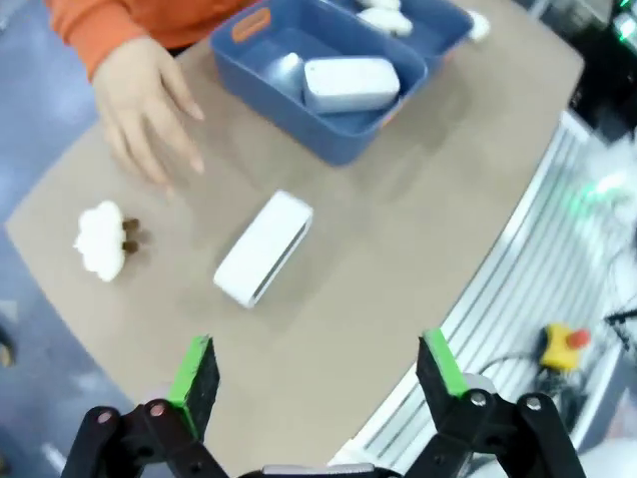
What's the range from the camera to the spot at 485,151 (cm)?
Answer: Approximately 54.9 cm.
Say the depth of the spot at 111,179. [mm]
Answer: I'd estimate 474 mm.
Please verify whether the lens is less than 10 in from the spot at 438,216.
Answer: no
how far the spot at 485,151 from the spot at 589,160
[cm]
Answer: About 44.9 cm, straight-line.
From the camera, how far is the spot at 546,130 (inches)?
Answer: I'd estimate 23.1 in.
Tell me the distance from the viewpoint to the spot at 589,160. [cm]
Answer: Close to 72.5 cm.
